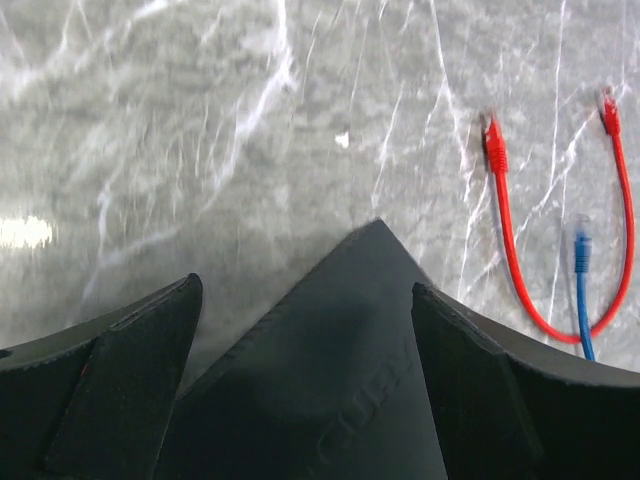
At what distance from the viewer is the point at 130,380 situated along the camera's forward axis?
0.320ft

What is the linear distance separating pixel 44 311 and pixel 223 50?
0.121m

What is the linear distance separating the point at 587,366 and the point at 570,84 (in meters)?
0.335

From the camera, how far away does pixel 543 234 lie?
0.948 feet

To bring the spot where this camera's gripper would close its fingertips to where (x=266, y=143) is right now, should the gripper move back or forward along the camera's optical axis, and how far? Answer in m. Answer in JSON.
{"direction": "forward", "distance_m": 0.024}

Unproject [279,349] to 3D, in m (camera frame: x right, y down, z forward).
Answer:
(-0.014, 0.039, 0.143)

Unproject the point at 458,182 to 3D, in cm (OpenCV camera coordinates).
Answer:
(8.6, -3.7, 24.0)

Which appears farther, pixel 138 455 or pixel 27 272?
pixel 27 272

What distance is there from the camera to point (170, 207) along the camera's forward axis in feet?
0.493

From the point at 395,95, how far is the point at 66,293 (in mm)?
182

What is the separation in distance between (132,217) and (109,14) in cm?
7.5

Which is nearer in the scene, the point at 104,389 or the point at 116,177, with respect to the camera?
the point at 104,389

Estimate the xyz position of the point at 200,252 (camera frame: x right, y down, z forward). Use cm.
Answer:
(-4.7, 0.4, 15.5)

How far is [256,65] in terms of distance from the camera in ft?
0.564

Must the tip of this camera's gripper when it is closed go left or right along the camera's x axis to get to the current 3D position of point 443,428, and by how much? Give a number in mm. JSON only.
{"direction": "right", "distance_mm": 42}

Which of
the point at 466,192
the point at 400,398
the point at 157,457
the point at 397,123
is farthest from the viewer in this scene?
the point at 466,192

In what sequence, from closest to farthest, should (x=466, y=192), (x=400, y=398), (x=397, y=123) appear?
1. (x=400, y=398)
2. (x=397, y=123)
3. (x=466, y=192)

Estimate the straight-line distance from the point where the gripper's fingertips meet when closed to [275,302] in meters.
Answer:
0.027

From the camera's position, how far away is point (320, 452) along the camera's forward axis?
0.475 ft

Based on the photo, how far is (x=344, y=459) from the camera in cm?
14.9

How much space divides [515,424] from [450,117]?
20.6 centimetres

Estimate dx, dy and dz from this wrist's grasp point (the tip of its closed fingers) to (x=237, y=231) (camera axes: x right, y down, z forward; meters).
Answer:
(-0.028, -0.022, 0.015)

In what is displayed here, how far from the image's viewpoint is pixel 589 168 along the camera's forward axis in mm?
333

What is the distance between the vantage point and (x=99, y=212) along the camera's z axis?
137 mm

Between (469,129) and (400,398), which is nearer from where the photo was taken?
(400,398)

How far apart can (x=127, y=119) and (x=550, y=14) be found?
336 mm

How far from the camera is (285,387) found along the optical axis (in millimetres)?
141
